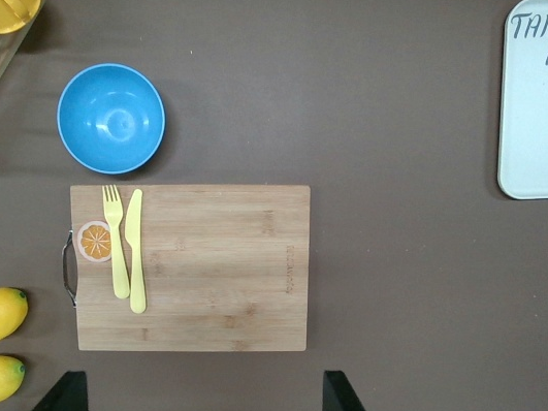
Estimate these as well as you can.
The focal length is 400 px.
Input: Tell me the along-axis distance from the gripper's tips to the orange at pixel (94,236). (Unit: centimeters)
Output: Around 39.3cm to go.
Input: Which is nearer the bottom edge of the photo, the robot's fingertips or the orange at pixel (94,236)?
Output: The robot's fingertips are closer to the bottom edge than the orange at pixel (94,236).
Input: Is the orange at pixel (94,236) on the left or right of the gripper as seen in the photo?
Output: Left, I think.
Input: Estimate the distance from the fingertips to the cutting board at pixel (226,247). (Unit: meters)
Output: Around 0.396m to the cutting board at pixel (226,247).
